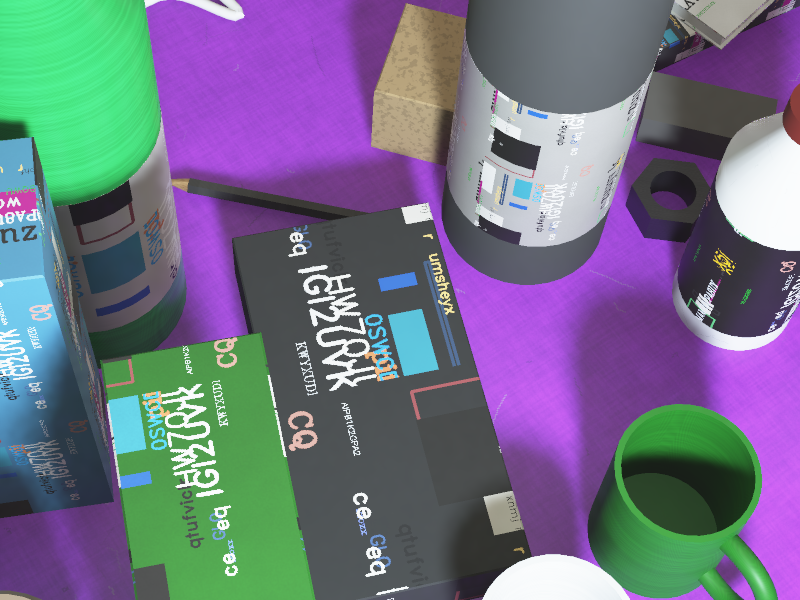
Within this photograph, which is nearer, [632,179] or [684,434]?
[684,434]

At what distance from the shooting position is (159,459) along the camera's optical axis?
21.28 inches

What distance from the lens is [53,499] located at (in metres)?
0.745

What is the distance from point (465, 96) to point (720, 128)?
0.622ft

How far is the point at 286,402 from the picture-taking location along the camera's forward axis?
0.749m

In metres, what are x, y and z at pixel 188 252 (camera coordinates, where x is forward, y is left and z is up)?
(0.829, 0.111, 0.025)

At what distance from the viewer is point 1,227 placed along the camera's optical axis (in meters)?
0.574

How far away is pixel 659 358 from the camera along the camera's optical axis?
81.2cm

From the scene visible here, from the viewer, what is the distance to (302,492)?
0.728 metres

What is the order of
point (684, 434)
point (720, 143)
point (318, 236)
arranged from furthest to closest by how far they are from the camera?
point (720, 143) → point (318, 236) → point (684, 434)

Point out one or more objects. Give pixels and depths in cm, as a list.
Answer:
- block (697, 115): 85.9 cm

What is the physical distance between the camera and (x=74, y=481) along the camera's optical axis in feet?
2.396

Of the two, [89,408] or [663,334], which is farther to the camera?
[663,334]

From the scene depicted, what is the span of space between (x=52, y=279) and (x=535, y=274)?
0.992 feet

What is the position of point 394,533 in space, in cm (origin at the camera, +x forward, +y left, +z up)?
(72.1, 0.3, -10.7)

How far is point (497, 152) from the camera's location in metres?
0.734

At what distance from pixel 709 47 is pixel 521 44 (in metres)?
0.282

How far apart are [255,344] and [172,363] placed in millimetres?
30
